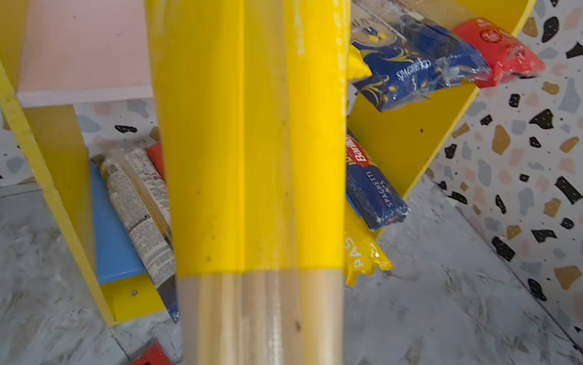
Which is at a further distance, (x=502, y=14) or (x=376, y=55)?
(x=502, y=14)

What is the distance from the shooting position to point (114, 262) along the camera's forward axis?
42.8 centimetres

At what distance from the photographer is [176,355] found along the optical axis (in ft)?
1.661

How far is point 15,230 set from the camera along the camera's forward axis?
570mm

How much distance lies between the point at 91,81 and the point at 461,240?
78.3 cm

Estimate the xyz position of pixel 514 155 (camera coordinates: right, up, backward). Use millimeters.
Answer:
(495, 55, -773)

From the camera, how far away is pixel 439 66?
31.4cm

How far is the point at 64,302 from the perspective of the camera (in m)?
0.517

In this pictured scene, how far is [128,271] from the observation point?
0.424 m

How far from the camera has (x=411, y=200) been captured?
2.722ft

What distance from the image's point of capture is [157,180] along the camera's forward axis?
488 millimetres

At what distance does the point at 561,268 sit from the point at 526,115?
1.007ft

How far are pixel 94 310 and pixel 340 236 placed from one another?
58.7 cm

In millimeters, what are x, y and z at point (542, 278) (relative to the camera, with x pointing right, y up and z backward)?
(550, -198, -767)

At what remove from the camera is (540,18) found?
2.235 feet

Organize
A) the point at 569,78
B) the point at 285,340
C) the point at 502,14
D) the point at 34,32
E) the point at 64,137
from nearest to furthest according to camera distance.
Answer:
the point at 285,340 < the point at 34,32 < the point at 64,137 < the point at 502,14 < the point at 569,78

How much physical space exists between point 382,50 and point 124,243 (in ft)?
1.273

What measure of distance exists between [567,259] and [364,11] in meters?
0.682

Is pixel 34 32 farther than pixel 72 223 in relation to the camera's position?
No

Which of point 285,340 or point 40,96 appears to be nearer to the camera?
point 285,340

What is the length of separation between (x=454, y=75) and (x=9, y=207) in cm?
74.2

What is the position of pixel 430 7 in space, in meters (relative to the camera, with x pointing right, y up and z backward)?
(0.164, 0.193, -0.403)

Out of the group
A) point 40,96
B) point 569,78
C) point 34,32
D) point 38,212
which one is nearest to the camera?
point 40,96
